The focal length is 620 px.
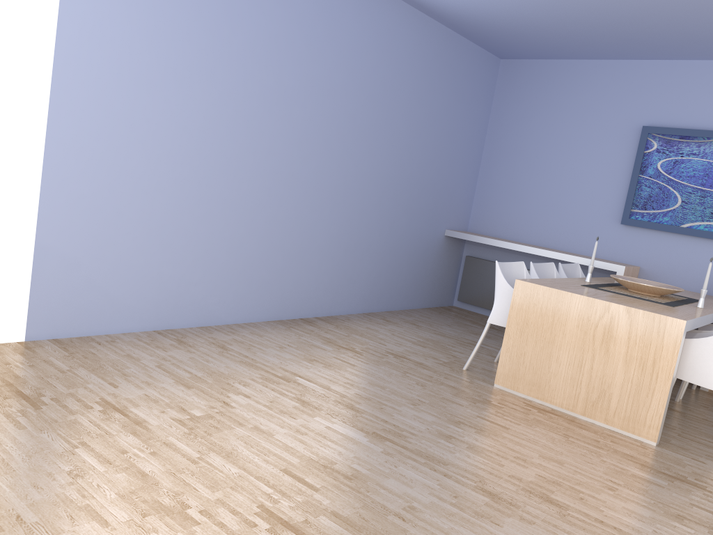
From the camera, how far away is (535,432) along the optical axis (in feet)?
10.9

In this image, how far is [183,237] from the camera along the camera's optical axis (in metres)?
3.99

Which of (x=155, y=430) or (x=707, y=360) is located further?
(x=707, y=360)

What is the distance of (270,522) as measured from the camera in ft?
6.68

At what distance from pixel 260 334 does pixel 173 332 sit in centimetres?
60

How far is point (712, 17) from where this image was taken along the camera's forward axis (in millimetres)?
4321

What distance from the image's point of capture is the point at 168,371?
10.7ft

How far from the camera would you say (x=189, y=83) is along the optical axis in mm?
3787

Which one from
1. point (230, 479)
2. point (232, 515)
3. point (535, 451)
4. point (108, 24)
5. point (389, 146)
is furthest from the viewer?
point (389, 146)

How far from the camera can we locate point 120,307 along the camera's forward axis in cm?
375

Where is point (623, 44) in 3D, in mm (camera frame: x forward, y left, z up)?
(5307, -2295, 1912)

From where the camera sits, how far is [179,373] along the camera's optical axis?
3280mm

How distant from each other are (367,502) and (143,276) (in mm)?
2222

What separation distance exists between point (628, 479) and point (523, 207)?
12.7 feet

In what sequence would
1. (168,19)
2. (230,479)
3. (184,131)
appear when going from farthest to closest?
(184,131)
(168,19)
(230,479)

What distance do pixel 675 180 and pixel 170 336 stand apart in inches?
174

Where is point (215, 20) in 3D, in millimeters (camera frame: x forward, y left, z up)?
(3832, 875, 1532)

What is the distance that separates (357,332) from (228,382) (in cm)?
174

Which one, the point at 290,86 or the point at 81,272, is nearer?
the point at 81,272

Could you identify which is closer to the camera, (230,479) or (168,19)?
(230,479)

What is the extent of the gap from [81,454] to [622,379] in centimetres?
282

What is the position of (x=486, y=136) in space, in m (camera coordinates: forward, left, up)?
(6.65, -1.40, 1.41)

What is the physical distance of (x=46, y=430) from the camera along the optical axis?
240cm
